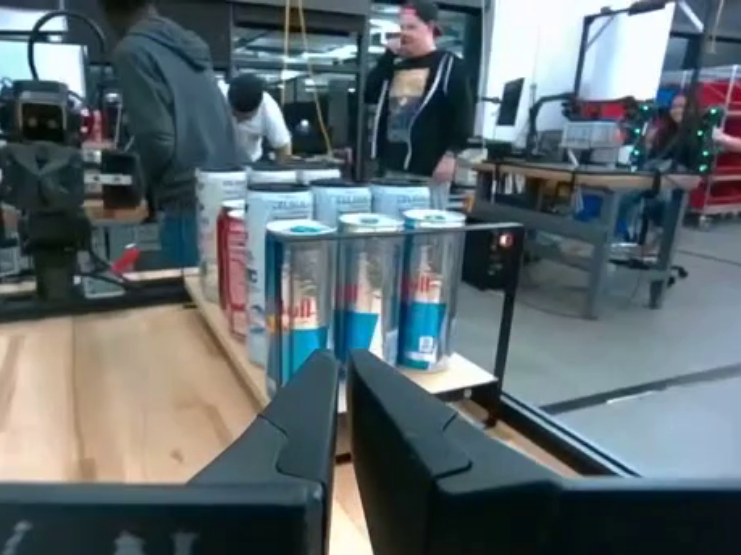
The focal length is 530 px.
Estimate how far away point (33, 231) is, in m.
0.65
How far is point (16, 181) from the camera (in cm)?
50.1
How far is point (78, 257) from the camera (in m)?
0.73
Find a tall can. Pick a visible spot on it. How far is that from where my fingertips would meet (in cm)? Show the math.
Where the fingertips would meet: at (350, 376), depth ≈ 10.9 cm
Tall can: at (435, 250), depth ≈ 41.5 cm
Ahead = object depth − fingertip depth = 41.5 − 10.9 = 30.6 cm
Right of the fingertips ≈ 9.6 cm
Down from the fingertips ≈ -4.7 cm
Distance = √(ahead² + right² + down²) = √(30.6² + 9.6² + (-4.7)²) = 32.4 cm
